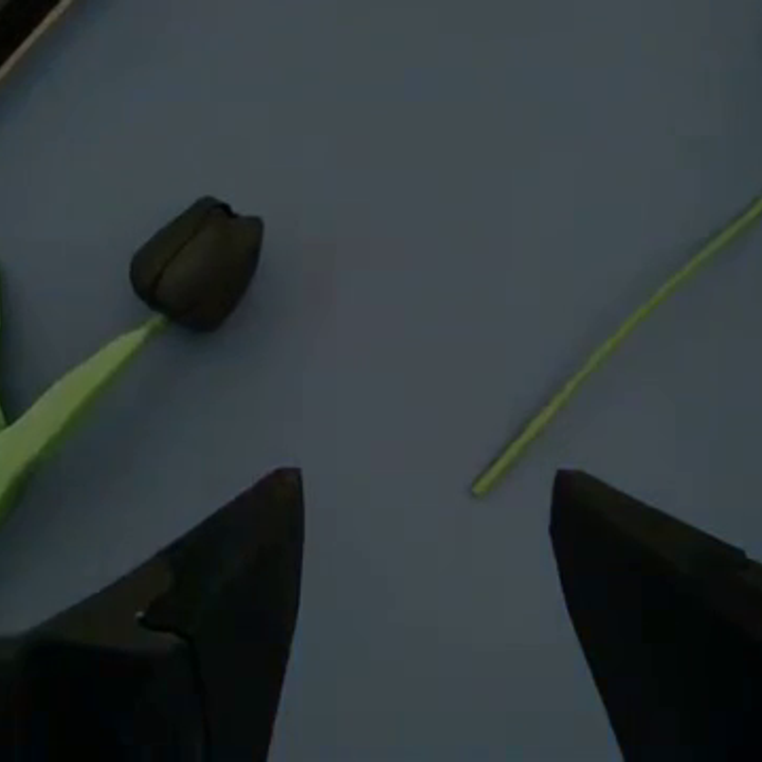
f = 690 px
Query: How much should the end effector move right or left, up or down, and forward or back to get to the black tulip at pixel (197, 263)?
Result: 6.8 cm to the left, 1.7 cm up, 12.4 cm forward
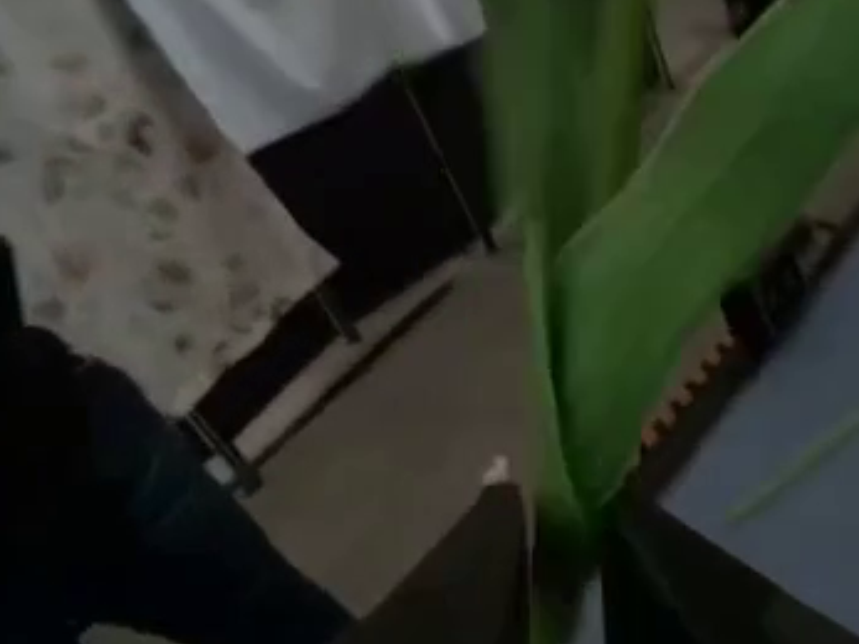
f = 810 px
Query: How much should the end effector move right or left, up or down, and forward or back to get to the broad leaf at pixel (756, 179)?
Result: 2.2 cm to the right, 4.4 cm up, 0.5 cm forward
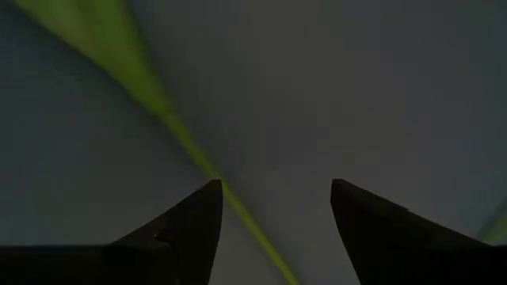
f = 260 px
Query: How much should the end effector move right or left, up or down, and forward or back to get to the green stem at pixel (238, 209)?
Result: 1.9 cm to the left, 2.5 cm down, 2.2 cm forward
